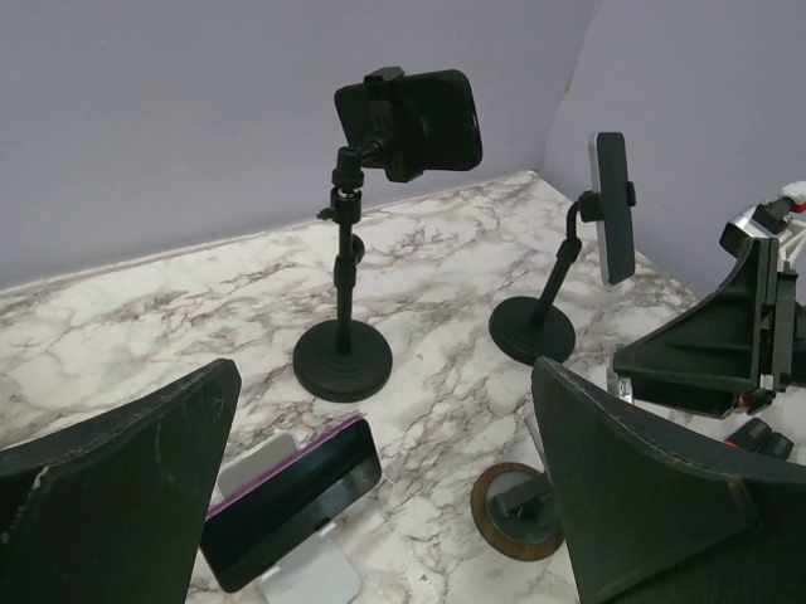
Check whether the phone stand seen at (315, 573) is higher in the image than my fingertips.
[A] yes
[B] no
B
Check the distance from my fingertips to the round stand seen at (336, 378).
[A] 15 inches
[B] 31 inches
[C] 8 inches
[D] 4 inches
A
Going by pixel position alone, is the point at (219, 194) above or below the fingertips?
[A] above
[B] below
A
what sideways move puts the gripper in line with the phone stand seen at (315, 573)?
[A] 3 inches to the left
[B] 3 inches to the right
A
